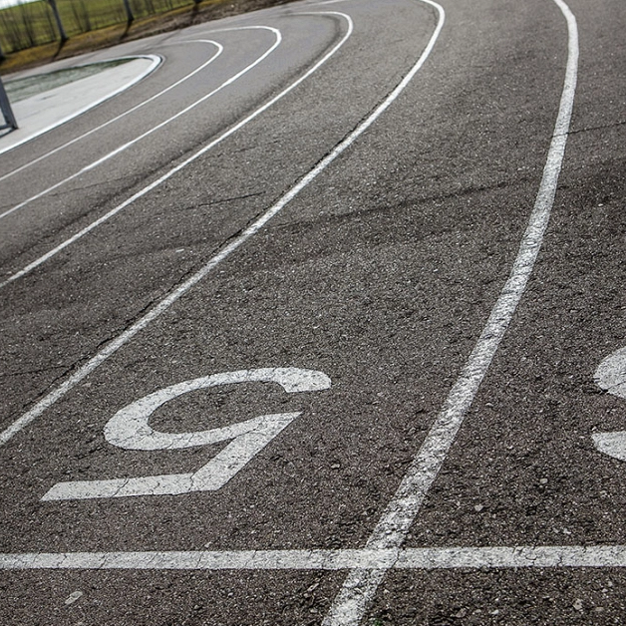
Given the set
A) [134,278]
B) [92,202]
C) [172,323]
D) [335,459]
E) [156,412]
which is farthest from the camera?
[92,202]

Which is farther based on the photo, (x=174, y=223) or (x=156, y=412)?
(x=174, y=223)

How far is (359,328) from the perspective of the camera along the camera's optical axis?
19.3 feet

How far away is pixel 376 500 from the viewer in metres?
4.08

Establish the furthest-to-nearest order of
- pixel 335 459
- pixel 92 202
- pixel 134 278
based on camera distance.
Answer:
pixel 92 202, pixel 134 278, pixel 335 459

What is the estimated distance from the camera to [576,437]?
4.18 m

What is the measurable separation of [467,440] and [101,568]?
1.96m

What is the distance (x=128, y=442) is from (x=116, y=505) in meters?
0.65

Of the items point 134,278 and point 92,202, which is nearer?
point 134,278

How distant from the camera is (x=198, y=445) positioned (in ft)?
16.2

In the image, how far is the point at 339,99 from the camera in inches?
516

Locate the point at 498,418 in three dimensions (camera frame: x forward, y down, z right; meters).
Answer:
(4.47, 0.56, 1.00)

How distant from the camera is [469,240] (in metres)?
6.83

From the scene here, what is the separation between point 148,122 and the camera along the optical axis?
15.9m

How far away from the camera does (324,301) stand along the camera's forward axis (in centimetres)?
647

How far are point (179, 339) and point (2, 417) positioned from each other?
55.6 inches

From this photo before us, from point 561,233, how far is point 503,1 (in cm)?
1380

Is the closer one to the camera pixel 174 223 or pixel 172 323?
pixel 172 323

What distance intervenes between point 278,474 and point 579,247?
3.09m

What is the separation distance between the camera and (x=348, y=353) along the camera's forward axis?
18.3 ft

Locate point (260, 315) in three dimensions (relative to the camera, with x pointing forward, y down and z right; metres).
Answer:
(6.50, 0.02, -0.41)

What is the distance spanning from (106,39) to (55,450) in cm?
4615

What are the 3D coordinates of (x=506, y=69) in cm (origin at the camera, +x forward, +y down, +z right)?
(1199, -354, 281)
